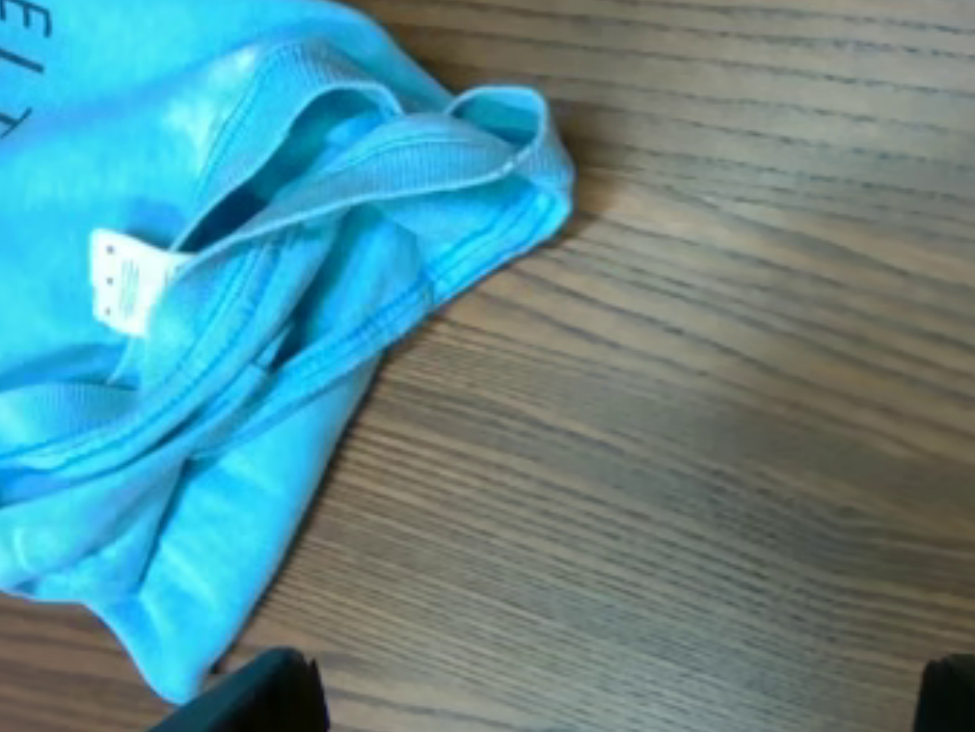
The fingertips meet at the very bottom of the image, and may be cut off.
[request] How far forward is the blue fabric seen at 10,73, measured from the fingertips along where the gripper points? Round it.
[reply] Around 18 cm.
[request] Would you need to slide right to line up with the blue fabric seen at 10,73? Reply YES or NO.
[reply] NO.
[request] How far is the blue fabric seen at 10,73 displaced vertically from the end effector's aim, in the end effector frame? Round it.
[reply] Up: 4 cm.
